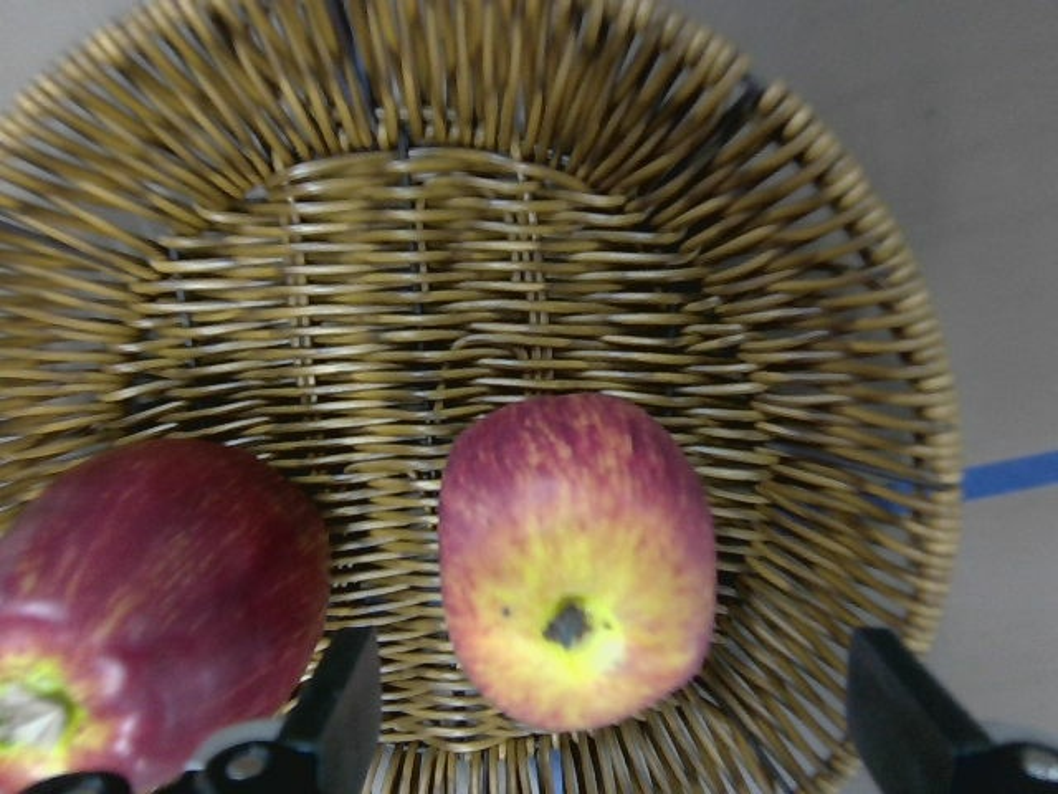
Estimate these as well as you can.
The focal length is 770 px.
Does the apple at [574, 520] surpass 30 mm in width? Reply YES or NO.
YES
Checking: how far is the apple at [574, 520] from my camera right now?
Depth: 14.8 cm.
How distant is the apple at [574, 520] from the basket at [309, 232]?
Estimated: 10.5 cm.
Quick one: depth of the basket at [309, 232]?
Roughly 19.7 cm from the viewpoint.
